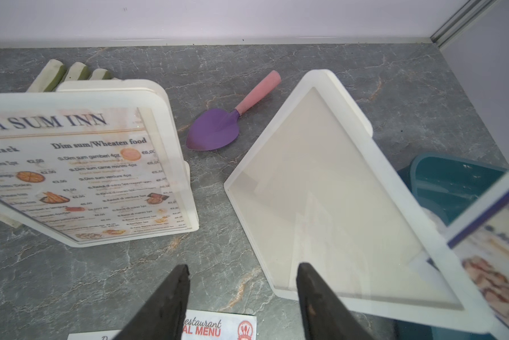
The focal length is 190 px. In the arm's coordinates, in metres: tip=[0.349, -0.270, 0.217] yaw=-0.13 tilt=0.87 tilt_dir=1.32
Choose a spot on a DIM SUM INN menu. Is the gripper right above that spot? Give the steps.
DIM SUM INN menu: pixel (71, 166)
Where the gripper would land: (219, 259)
Gap right in the picture: about -0.123 m
Gap up in the picture: about 0.066 m
Picture right, in the arm's axes = (cos(yaw), sin(yaw)) = (cos(-0.13), sin(-0.13)) = (0.992, -0.130)
Picture up, in the arm's axes = (-sin(yaw), cos(yaw)) = (0.130, 0.992)
Move = gap right * picture right + gap up * picture up = -0.123 * (0.992, -0.130) + 0.066 * (0.130, 0.992) = (-0.113, 0.081) m
Goal = tip + move = (0.349, -0.270) + (-0.113, 0.081) = (0.236, -0.189) m
Length of the move = sqrt((-0.113)^2 + 0.081^2) = 0.139 m
Lined up (within 0.02 m)? 0.139 >= 0.02, so no
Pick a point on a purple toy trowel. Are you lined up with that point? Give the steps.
Purple toy trowel: pixel (214, 129)
Where the gripper would land: (219, 259)
Gap right in the picture: about -0.016 m
Gap up in the picture: about 0.200 m
Picture right, in the arm's axes = (cos(yaw), sin(yaw)) = (cos(-0.13), sin(-0.13)) = (0.992, -0.130)
Picture up, in the arm's axes = (-sin(yaw), cos(yaw)) = (0.130, 0.992)
Move = gap right * picture right + gap up * picture up = -0.016 * (0.992, -0.130) + 0.200 * (0.130, 0.992) = (0.010, 0.200) m
Goal = tip + move = (0.349, -0.270) + (0.010, 0.200) = (0.359, -0.070) m
Length of the move = sqrt(0.010^2 + 0.200^2) = 0.200 m
Lined up (within 0.02 m)? 0.200 >= 0.02, so no
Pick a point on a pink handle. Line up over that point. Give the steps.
Pink handle: pixel (271, 81)
Where the gripper would land: (219, 259)
Gap right in the picture: about 0.085 m
Gap up in the picture: about 0.286 m
Picture right, in the arm's axes = (cos(yaw), sin(yaw)) = (cos(-0.13), sin(-0.13)) = (0.992, -0.130)
Picture up, in the arm's axes = (-sin(yaw), cos(yaw)) = (0.130, 0.992)
Move = gap right * picture right + gap up * picture up = 0.085 * (0.992, -0.130) + 0.286 * (0.130, 0.992) = (0.121, 0.273) m
Goal = tip + move = (0.349, -0.270) + (0.121, 0.273) = (0.470, 0.003) m
Length of the move = sqrt(0.121^2 + 0.273^2) = 0.299 m
Already lined up (within 0.02 m)? 0.299 >= 0.02, so no
